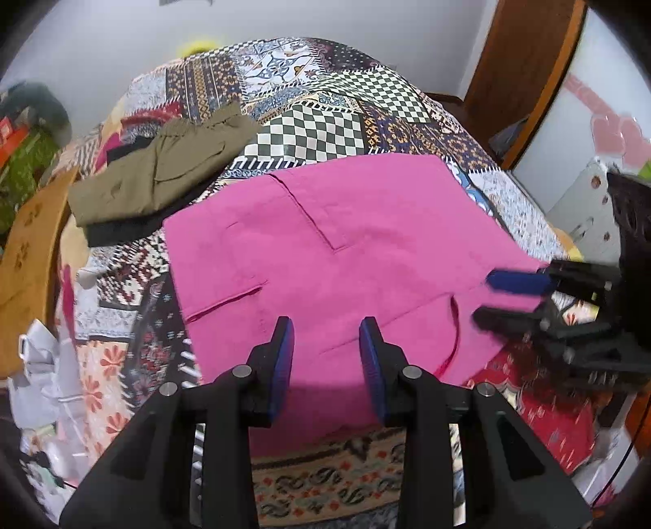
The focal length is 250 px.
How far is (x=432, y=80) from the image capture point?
154.6 centimetres

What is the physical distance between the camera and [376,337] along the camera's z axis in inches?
3.85

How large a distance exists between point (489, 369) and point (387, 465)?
0.080 meters

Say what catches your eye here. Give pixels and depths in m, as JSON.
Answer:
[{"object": "folded olive-green garment", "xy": [158, 170], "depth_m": 0.302}, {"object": "patchwork-quilted bed", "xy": [325, 123], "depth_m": 0.291}, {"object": "bright pink cotton pants", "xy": [333, 261], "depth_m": 0.146}]

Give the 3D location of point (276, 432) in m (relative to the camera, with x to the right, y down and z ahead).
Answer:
(-0.022, 0.075, 0.090)

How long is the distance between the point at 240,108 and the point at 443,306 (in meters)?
0.428

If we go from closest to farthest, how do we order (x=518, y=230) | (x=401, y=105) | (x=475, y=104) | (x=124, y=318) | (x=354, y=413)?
(x=354, y=413)
(x=124, y=318)
(x=518, y=230)
(x=401, y=105)
(x=475, y=104)

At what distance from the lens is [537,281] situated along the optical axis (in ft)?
0.440

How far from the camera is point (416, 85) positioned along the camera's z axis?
1.562m

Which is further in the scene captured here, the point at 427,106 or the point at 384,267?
the point at 427,106

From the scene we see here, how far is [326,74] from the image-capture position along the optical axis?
0.471 meters

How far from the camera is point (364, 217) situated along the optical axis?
17.2 cm

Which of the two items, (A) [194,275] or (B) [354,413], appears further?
(A) [194,275]

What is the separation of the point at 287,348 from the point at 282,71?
0.617m

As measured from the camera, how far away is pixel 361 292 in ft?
0.445

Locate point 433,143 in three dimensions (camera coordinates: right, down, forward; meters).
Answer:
(0.196, -0.219, 0.393)

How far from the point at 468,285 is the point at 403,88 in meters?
0.493

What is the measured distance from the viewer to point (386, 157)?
10.31 inches
